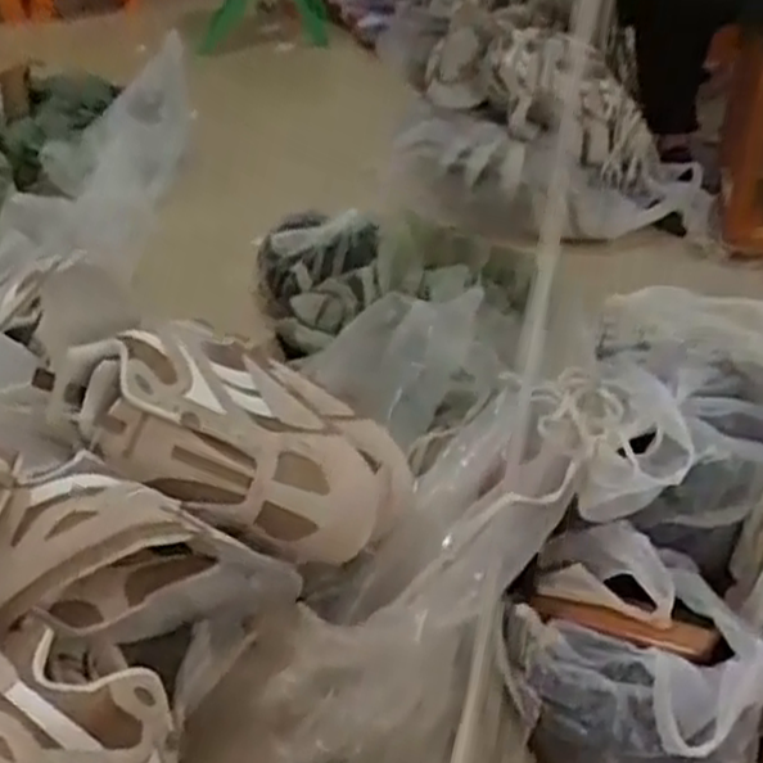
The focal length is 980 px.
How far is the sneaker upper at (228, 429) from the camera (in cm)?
81.0
